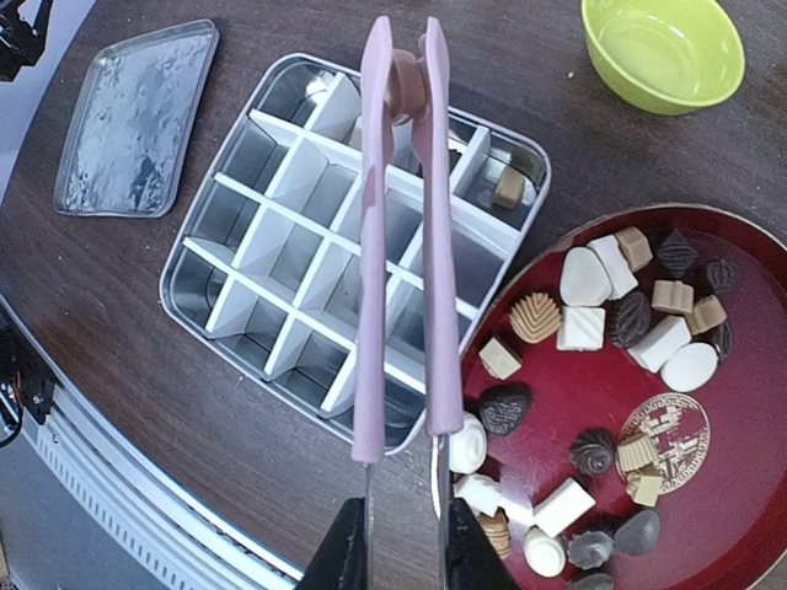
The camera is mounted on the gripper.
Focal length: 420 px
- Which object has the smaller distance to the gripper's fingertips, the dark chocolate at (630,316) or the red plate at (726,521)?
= dark chocolate
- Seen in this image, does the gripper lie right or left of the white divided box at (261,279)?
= right
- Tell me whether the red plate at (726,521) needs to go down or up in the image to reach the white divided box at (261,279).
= up
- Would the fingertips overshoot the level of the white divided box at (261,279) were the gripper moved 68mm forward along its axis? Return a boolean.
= false
